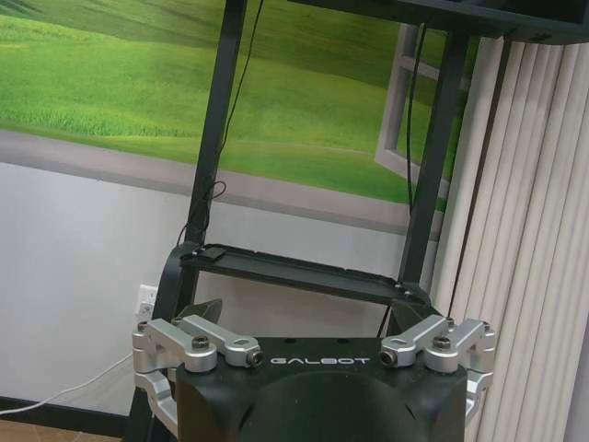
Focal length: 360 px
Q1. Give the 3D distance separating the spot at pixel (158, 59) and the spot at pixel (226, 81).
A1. 249 mm

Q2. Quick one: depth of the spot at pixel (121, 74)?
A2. 922 mm

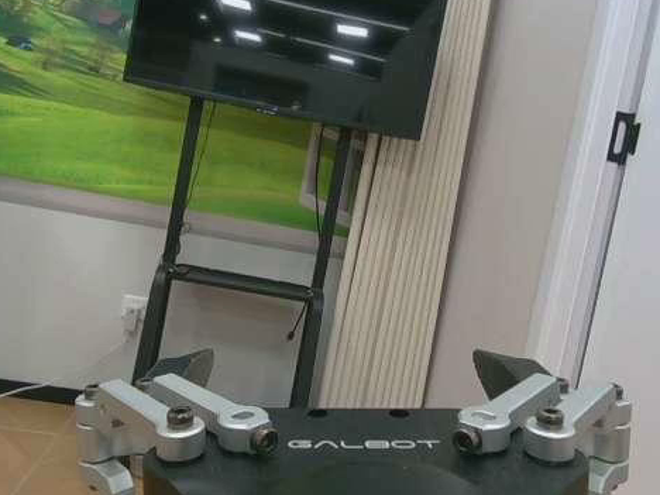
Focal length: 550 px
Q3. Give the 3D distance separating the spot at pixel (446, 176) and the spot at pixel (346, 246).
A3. 440 mm

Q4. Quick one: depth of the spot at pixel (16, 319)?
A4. 1931 mm

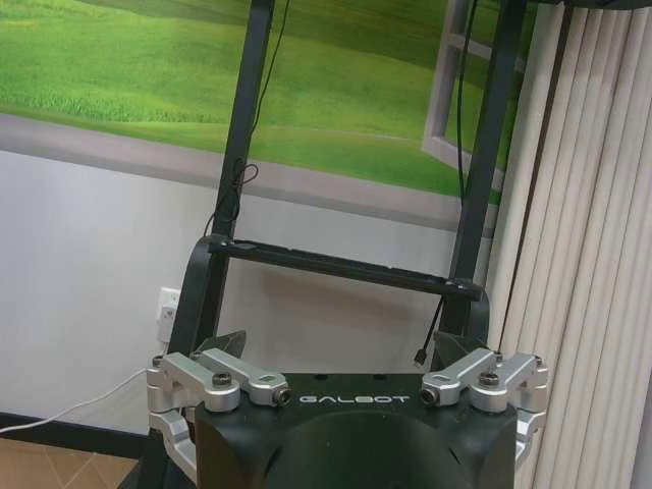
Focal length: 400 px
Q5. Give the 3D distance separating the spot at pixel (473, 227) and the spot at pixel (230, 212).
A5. 505 mm

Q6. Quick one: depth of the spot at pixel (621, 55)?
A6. 825 mm

